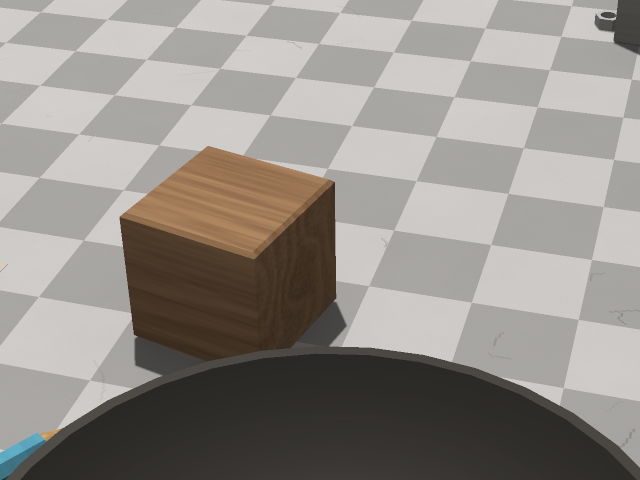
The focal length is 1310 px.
**Question:** which is deeper the nut at (605, 20) or pixel (536, 402)
**Answer:** the nut at (605, 20)

**Question:** Find out if the cube at (230, 256) is farther than 640 mm from the camera
Write 1 for yes and 0 for no.
**Answer:** 0

**Question:** Depth to pixel (237, 469), please. I need it in mm.
**Answer:** 321 mm

**Question:** Between pixel (536, 402) and the cube at (230, 256), what's the distance (mm)?
**Answer:** 92 mm

**Question:** Report the depth value at pixel (41, 51). I need it in mm.
**Answer:** 550 mm

